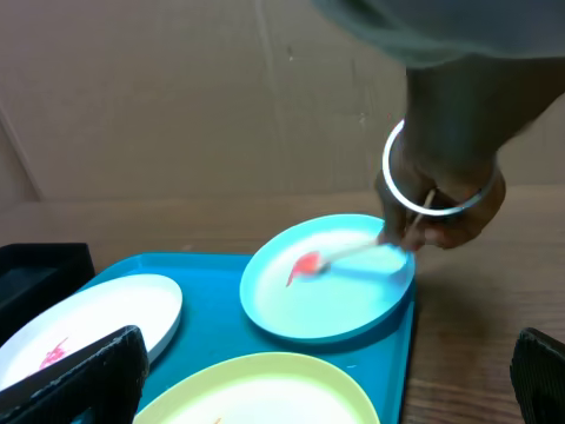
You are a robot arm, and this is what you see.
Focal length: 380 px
Q: The plate located at column 138, row 299 within 7in of the fingers' ends? Reply YES or NO.
A: NO
